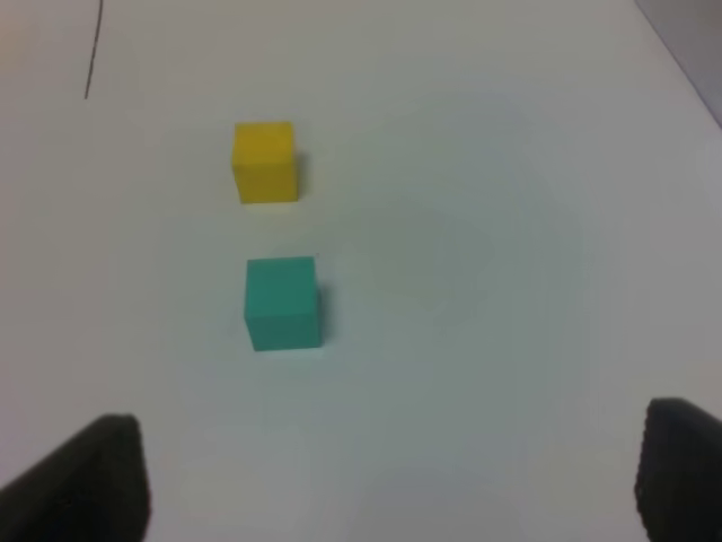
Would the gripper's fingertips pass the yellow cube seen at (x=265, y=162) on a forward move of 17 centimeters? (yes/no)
no

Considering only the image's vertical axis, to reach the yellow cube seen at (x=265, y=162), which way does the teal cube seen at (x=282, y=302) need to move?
up

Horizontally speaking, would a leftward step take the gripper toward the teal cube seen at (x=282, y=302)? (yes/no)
yes

